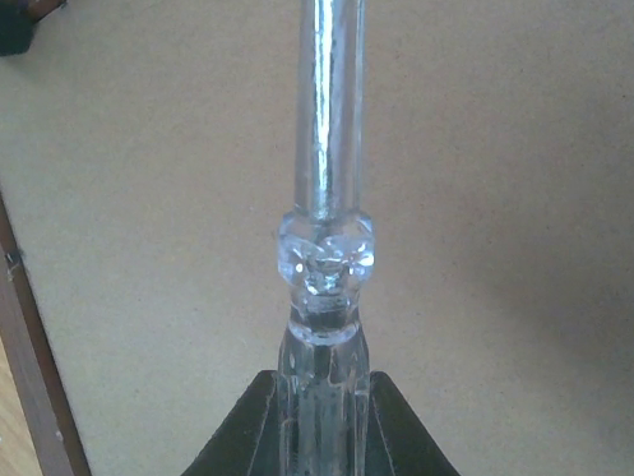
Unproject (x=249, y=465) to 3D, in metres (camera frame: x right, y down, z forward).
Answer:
(-0.008, 0.027, 0.060)

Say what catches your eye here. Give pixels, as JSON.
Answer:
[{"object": "clear-handled screwdriver", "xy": [331, 110]}]

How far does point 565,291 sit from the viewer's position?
0.16 m

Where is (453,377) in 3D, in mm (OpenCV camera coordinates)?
(45, 46, 167)

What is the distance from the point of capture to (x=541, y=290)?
0.524ft

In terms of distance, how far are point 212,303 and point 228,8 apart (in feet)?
0.39

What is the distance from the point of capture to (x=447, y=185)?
17.0 cm

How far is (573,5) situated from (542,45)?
0.62 inches

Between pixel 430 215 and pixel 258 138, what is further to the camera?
pixel 258 138

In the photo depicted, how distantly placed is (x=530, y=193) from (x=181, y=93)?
0.14m

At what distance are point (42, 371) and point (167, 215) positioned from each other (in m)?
0.09

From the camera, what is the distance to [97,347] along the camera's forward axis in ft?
0.69

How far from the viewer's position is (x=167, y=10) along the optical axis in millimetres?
208

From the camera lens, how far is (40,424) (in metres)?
0.22

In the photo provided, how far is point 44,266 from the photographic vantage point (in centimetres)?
22.2

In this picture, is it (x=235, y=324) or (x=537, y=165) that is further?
(x=235, y=324)

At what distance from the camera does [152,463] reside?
20.1 cm

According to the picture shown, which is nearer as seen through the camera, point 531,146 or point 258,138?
point 531,146
